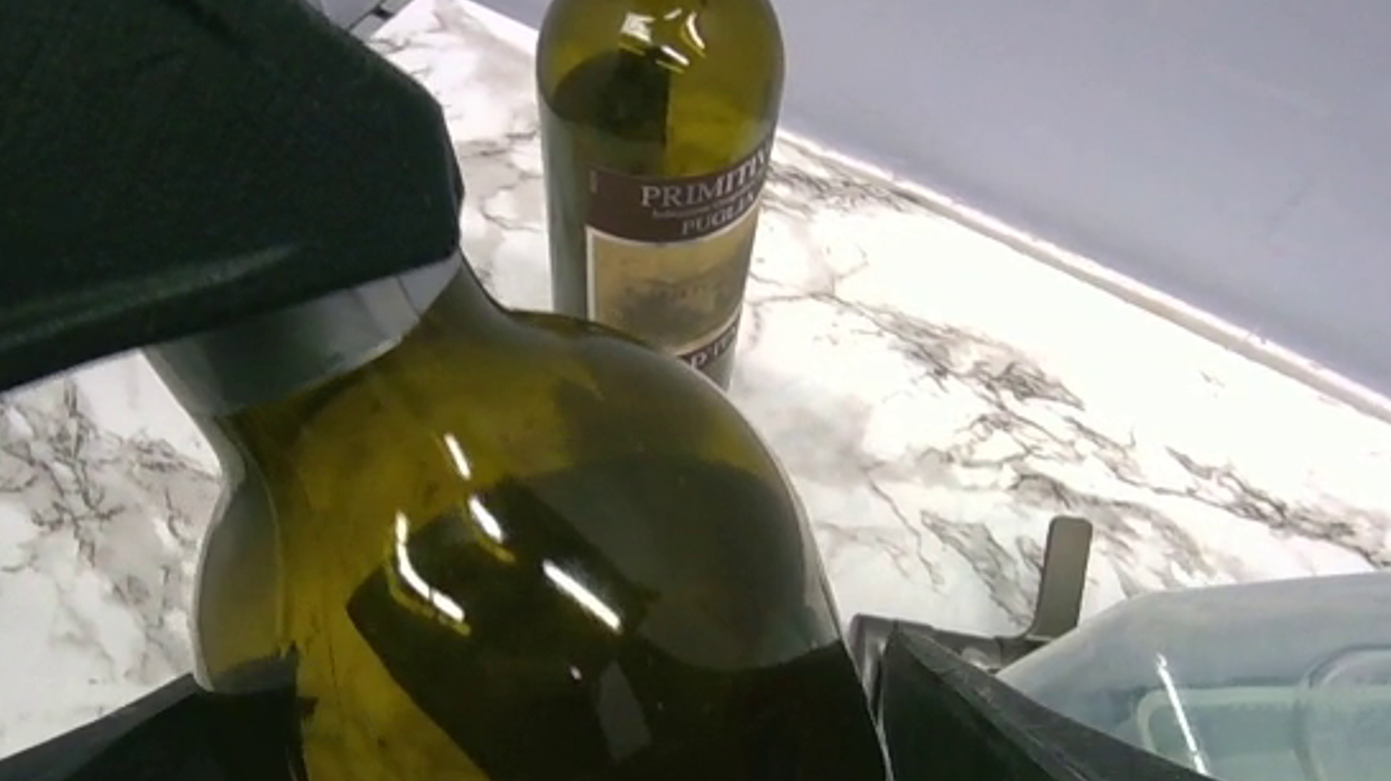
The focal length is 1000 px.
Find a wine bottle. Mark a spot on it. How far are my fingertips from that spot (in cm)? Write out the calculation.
Where the fingertips would meet: pixel (583, 662), depth ≈ 14.9 cm
Wine bottle: pixel (662, 49), depth ≈ 26.6 cm
Ahead = object depth - fingertip depth = 26.6 - 14.9 = 11.7 cm
Right of the fingertips ≈ 1.6 cm
Down from the fingertips ≈ -14.8 cm
Distance = √(ahead² + right² + down²) = √(11.7² + 1.6² + (-14.8)²) = 18.9 cm
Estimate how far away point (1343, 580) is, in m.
0.193
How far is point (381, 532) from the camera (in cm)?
9.1
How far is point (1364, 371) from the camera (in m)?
0.467
